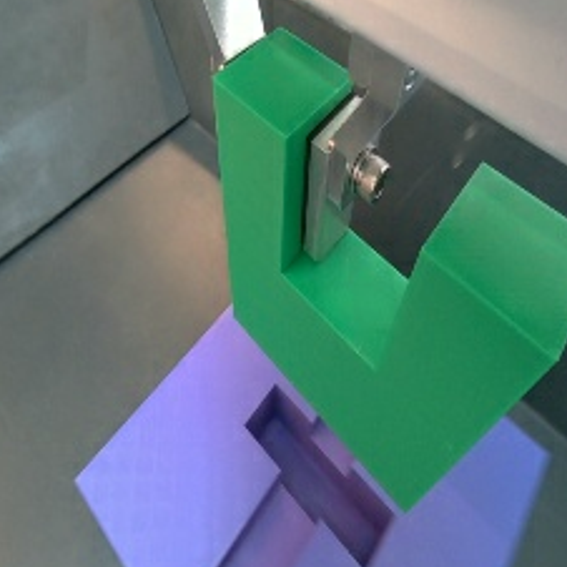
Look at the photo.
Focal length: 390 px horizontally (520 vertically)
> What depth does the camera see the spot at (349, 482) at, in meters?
0.282
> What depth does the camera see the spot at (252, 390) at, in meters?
0.290
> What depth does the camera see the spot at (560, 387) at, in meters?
0.326
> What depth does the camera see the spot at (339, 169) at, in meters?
0.116
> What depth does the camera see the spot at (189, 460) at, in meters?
0.264
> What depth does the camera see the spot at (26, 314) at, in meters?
0.369
